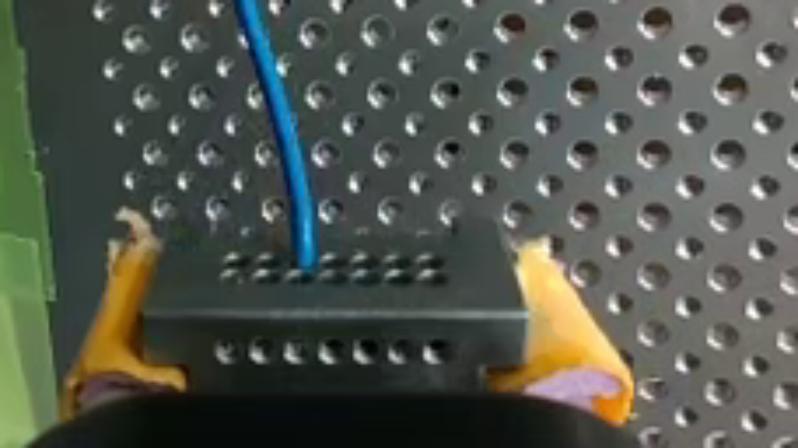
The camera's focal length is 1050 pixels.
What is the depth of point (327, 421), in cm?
8.7
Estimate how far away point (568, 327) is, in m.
0.12
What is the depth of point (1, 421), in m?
0.42
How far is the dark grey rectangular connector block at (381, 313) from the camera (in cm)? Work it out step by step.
True size ≈ 4.2 cm
Edge pixels: (144, 322), (522, 308)
Apparent size = √((522 - 144)² + (322 - 308)²) = 378 px
Depth = focal length × true size / apparent size = 1050 × 4.2 / 378 = 11.7 cm
